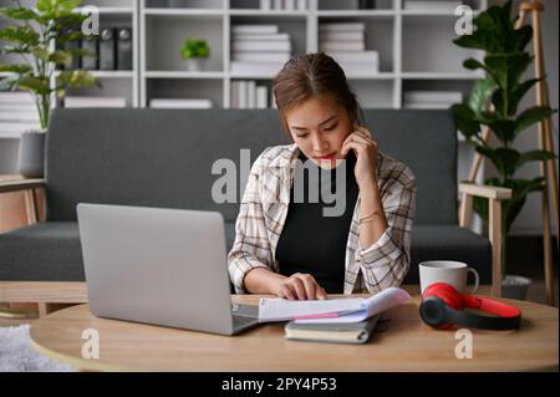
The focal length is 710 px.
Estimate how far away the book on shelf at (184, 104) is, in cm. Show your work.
Endpoints: (148, 103), (212, 103)
Actual span ~ 29.7 cm
Apparent span = 212 - 148 = 64 px
Depth = focal length * actual span / apparent span = 710 * 29.7 / 64 = 329.5 cm
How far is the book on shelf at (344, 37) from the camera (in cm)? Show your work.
Endpoints: (319, 37), (364, 36)
Actual span ~ 21.4 cm
Apparent span = sqrt((364 - 319)**2 + (37 - 36)**2) = 45 px
Depth = focal length * actual span / apparent span = 710 * 21.4 / 45 = 337.6 cm
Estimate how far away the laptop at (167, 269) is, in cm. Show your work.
Endpoints: (87, 293), (257, 305)
Actual span ~ 19.9 cm
Apparent span = sqrt((257 - 87)**2 + (305 - 293)**2) = 170 px
Depth = focal length * actual span / apparent span = 710 * 19.9 / 170 = 83.1 cm
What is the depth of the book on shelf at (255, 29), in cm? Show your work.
Endpoints: (231, 29), (279, 29)
Actual span ~ 22.0 cm
Apparent span = 279 - 231 = 48 px
Depth = focal length * actual span / apparent span = 710 * 22.0 / 48 = 325.4 cm
